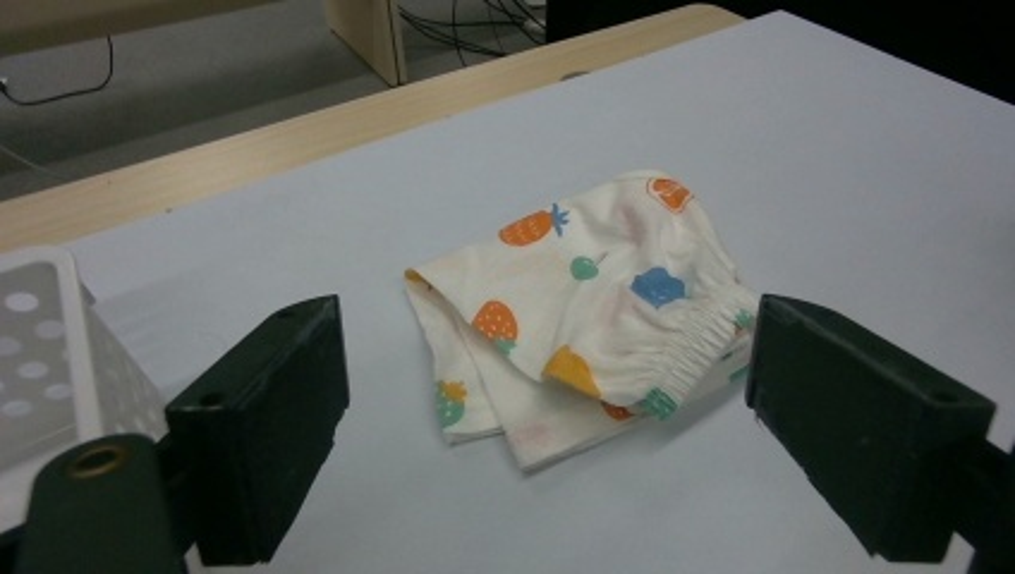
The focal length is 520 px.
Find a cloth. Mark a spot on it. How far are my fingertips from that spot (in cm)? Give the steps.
Where the fingertips would meet: pixel (554, 317), depth ≈ 11.2 cm
Cloth: pixel (580, 297), depth ≈ 25.2 cm
Forward = object depth - fingertip depth = 25.2 - 11.2 = 14.0 cm
Right of the fingertips ≈ 2.6 cm
Down from the fingertips ≈ -0.1 cm
Total distance = sqrt(forward^2 + right^2 + down^2) = sqrt(14.0^2 + 2.6^2 + (-0.1)^2) = 14.2 cm
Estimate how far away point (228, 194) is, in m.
0.330
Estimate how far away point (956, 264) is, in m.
0.303
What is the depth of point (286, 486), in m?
0.074
